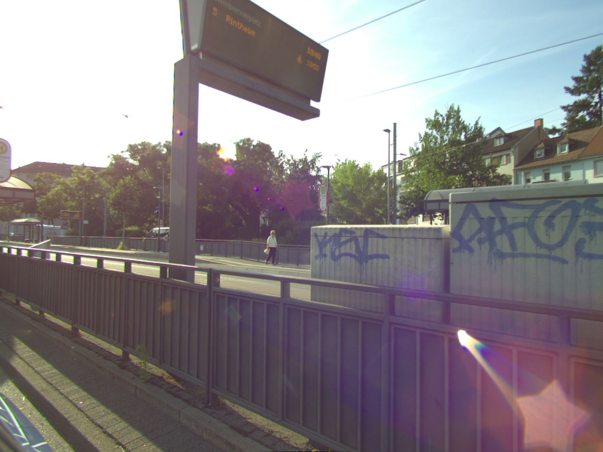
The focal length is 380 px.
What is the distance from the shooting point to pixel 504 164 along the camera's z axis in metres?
48.3

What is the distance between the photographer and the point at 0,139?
1032cm

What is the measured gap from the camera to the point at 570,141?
4210 cm

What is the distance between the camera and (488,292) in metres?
9.68

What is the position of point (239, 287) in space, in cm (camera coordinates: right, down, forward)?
(-183, 175, 1114)

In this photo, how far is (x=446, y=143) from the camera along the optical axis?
43.1 metres

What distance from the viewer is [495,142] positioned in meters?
51.1

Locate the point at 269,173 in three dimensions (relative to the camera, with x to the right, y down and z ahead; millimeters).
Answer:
(-3125, -5021, 37154)

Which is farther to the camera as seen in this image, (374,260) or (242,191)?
(242,191)

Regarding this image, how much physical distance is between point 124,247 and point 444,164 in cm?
3314

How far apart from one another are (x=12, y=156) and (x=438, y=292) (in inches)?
488

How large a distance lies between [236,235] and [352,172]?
15.5 meters

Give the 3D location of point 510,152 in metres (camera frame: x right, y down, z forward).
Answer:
(26.58, -9.08, 47.42)

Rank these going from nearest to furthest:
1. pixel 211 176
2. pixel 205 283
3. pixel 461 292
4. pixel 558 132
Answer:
pixel 461 292
pixel 205 283
pixel 211 176
pixel 558 132

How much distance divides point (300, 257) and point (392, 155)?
18030 mm

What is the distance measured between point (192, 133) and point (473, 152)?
44213mm

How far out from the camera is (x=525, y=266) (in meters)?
11.7

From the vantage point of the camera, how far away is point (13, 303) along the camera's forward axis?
21.1 ft

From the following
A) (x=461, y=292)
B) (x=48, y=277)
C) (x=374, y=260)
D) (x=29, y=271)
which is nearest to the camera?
(x=48, y=277)

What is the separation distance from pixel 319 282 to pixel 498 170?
1790 inches

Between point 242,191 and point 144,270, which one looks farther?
point 242,191

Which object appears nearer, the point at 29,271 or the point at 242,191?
the point at 29,271

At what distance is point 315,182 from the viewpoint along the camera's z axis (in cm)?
4989
